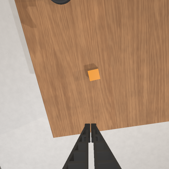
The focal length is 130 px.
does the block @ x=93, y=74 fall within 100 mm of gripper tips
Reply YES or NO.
NO
